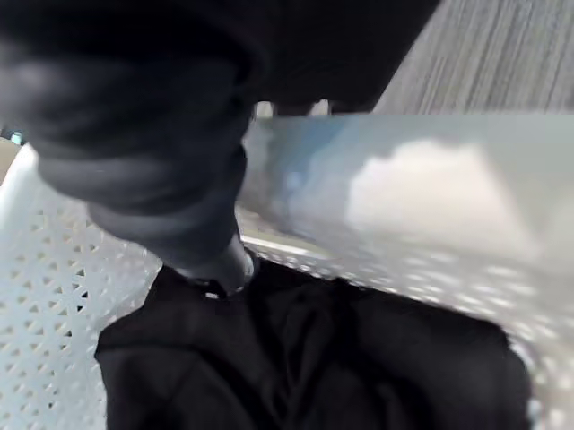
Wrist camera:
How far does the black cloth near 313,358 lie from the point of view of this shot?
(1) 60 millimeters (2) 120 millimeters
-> 2
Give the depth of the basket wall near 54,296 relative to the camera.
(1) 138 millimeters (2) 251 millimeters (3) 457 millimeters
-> 1
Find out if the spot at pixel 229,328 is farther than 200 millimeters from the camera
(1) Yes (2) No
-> 2
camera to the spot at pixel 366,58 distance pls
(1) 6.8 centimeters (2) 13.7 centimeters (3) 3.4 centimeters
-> 1
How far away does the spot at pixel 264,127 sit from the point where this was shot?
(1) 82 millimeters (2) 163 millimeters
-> 1
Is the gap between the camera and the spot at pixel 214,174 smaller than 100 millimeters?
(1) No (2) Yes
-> 2
